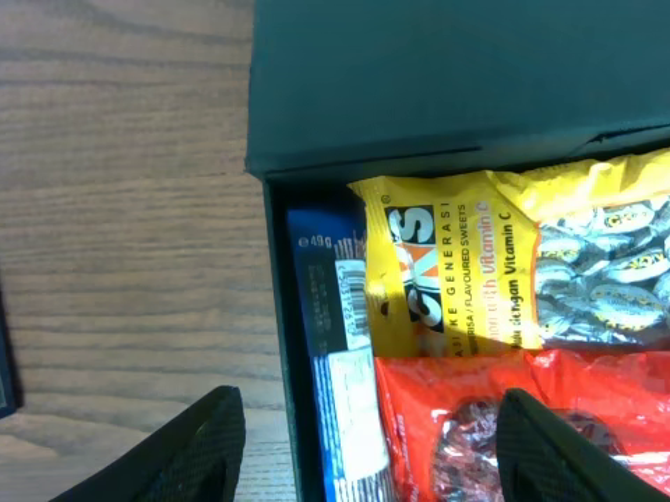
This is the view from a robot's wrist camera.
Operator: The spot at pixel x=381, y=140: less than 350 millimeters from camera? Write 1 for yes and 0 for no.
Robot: 1
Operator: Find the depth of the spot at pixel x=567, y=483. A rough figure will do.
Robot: approximately 61 millimeters
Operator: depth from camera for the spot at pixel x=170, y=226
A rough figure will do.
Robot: approximately 243 millimeters
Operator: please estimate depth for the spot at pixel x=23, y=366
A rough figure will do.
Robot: approximately 248 millimeters
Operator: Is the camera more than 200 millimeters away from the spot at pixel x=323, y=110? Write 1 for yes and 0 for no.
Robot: 0
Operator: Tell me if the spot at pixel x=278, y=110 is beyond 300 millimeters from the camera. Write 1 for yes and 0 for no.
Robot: 0
